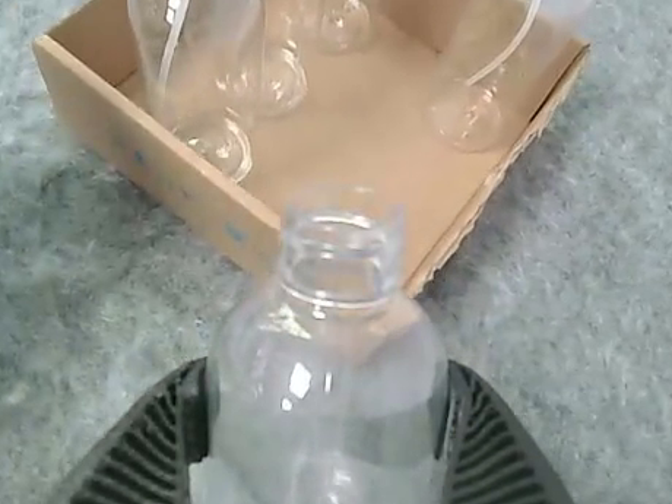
the spot at pixel x=401, y=100 observed depth:
323 mm.
depth to the spot at pixel x=614, y=345:
278 mm.
est. distance the spot at pixel x=557, y=422 to the spot at pixel x=401, y=100:
166 mm.
additional distance the spot at pixel x=585, y=167 beyond the spot at pixel x=70, y=273:
61 mm.
